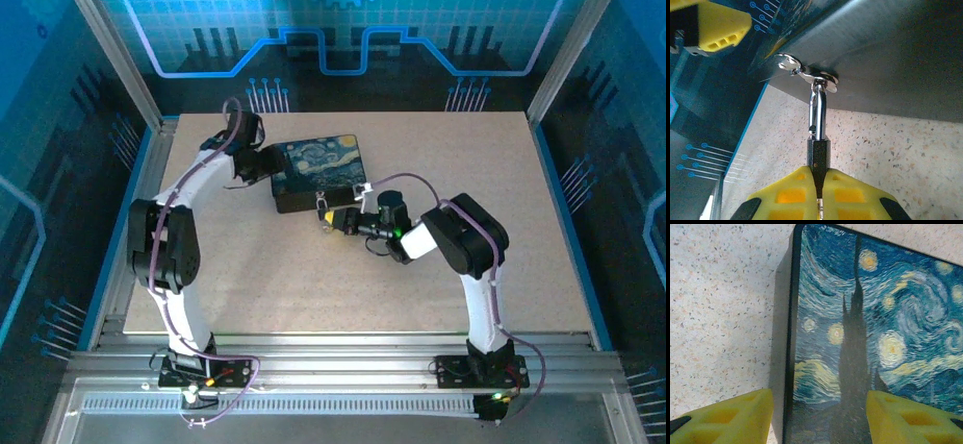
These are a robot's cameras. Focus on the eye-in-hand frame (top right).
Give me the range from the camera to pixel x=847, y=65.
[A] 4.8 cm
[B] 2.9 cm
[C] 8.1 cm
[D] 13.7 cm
C
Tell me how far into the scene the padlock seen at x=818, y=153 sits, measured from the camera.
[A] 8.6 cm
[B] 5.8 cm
A
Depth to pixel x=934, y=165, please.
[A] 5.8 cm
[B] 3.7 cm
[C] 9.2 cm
C
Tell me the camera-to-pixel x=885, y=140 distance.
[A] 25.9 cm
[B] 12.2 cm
B
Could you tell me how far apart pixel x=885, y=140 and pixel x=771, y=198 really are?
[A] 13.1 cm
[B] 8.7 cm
B
